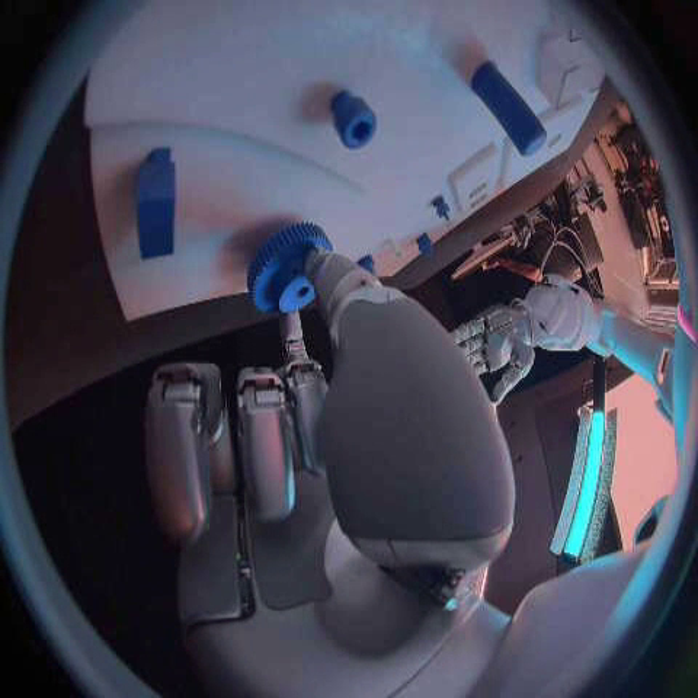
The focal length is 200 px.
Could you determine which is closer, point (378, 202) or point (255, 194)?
point (255, 194)

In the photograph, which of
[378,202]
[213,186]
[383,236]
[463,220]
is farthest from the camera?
[463,220]

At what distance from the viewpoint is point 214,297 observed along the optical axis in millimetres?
133

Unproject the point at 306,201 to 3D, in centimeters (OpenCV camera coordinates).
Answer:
(-2.2, -6.9, 10.1)

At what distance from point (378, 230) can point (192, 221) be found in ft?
0.531

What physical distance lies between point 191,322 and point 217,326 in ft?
0.129

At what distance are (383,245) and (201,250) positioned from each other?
0.193 m

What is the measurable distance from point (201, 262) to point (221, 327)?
4.66 inches

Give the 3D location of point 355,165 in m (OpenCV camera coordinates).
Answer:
(0.006, -0.080, 0.089)

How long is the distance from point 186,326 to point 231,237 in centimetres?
10.7

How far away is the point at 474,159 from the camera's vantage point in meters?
0.118

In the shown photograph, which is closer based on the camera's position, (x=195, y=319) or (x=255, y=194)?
(x=255, y=194)

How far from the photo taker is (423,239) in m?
0.245

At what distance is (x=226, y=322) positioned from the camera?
19.2 cm

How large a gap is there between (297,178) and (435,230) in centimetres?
24.6

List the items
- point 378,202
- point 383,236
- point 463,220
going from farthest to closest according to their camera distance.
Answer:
point 463,220, point 383,236, point 378,202

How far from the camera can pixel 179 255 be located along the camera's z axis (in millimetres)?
79

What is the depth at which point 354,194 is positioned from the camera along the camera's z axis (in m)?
0.114

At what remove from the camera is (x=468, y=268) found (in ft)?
4.394

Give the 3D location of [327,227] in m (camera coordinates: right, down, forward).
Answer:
(-0.012, -0.073, 0.136)

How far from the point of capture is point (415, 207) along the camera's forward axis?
0.166 metres

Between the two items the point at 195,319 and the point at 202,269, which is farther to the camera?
the point at 195,319

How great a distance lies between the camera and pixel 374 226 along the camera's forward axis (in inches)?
6.63
